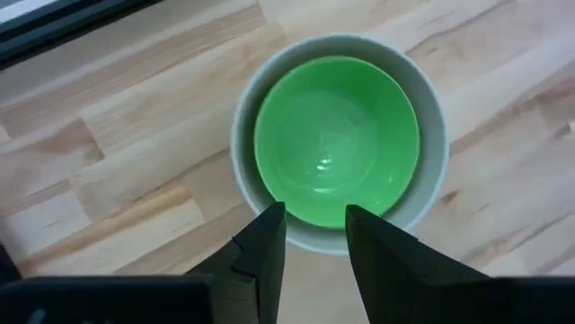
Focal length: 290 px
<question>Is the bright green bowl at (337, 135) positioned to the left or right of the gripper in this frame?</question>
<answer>Right</answer>
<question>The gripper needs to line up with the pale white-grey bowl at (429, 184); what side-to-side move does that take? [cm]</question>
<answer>Right 9.0 centimetres</answer>
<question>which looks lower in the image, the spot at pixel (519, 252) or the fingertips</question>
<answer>The spot at pixel (519, 252)</answer>
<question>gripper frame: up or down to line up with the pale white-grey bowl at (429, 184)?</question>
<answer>Down</answer>
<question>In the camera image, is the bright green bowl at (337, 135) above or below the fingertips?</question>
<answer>Above</answer>
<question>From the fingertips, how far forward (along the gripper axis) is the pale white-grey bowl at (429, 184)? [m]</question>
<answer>0.096 metres</answer>
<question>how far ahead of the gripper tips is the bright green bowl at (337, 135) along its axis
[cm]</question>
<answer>15.1 centimetres</answer>
